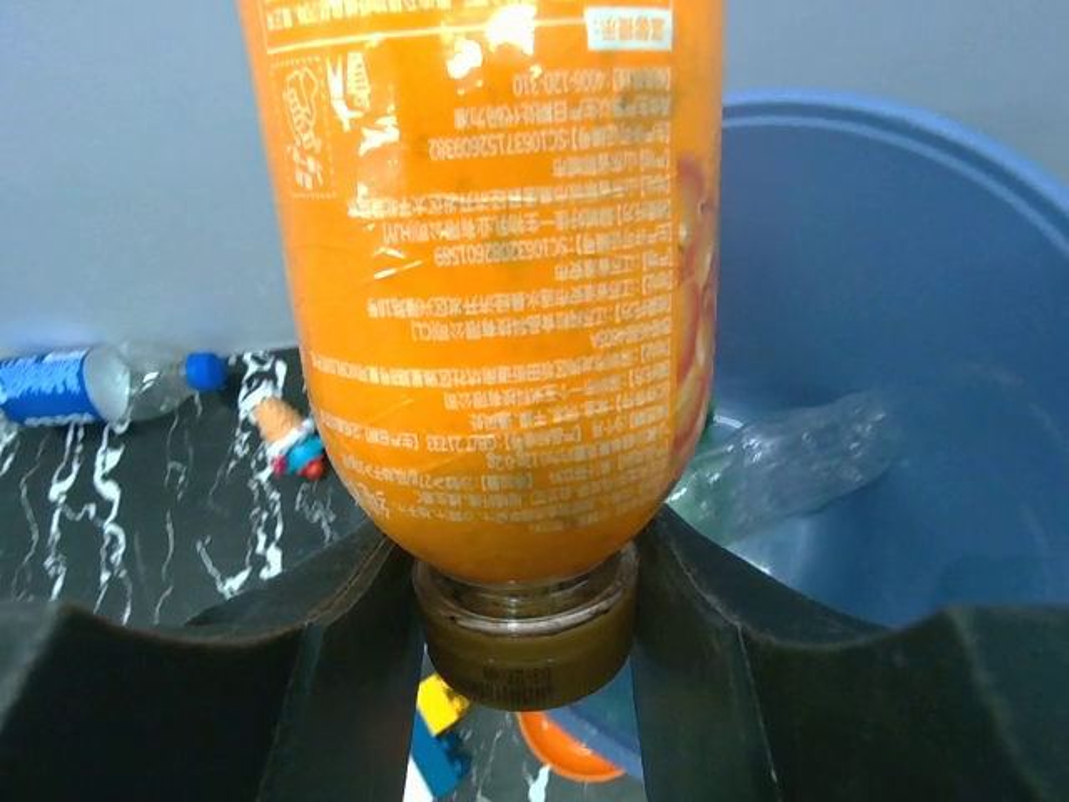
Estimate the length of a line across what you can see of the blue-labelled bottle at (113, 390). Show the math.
Real span ≈ 6.2 cm
Edge pixels: (111, 347), (115, 422)
Span in the image = sqrt((115 - 111)^2 + (422 - 347)^2) = 75 px
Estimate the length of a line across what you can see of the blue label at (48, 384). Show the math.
Real span ≈ 5.7 cm
Edge pixels: (45, 354), (52, 424)
Span in the image = sqrt((52 - 45)^2 + (424 - 354)^2) = 70 px
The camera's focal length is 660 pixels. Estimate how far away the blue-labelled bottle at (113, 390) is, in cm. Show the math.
Distance from the camera = focal length * real span / span in the image = 660 * 6.2 / 75 = 54.6 cm
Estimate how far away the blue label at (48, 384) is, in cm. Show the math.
Distance from the camera = focal length * real span / span in the image = 660 * 5.7 / 70 = 53.7 cm
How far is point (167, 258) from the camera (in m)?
0.435
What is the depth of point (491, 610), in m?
0.106
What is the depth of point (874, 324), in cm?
32.2
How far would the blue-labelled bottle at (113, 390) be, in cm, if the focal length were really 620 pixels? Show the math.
Distance from the camera = focal length * real span / span in the image = 620 * 6.2 / 75 = 51.3 cm
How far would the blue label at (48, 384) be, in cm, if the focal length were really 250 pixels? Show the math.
Distance from the camera = focal length * real span / span in the image = 250 * 5.7 / 70 = 20.4 cm
